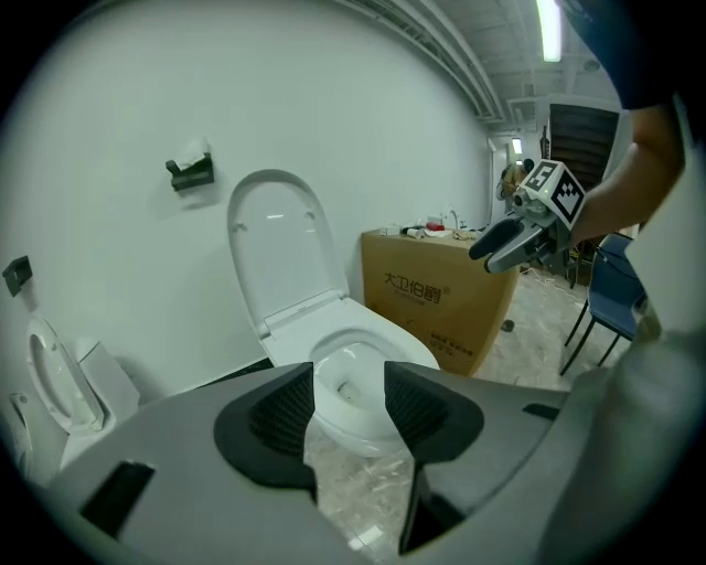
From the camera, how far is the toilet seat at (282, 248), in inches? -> 22.5 inches
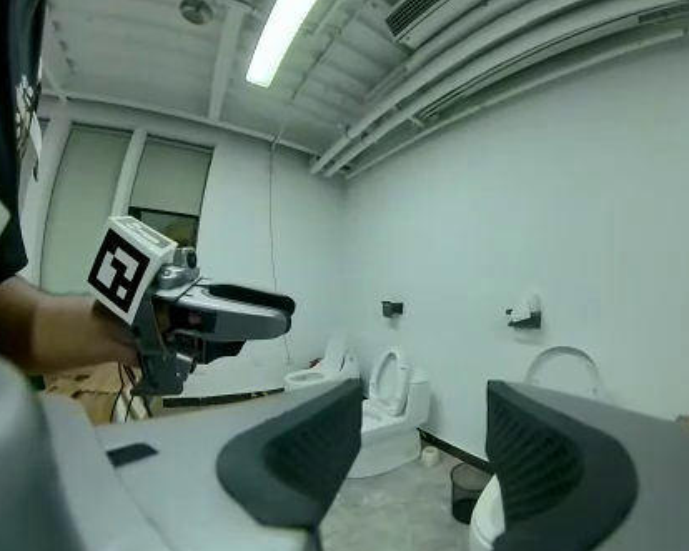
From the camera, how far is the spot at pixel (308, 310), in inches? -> 116.4 inches
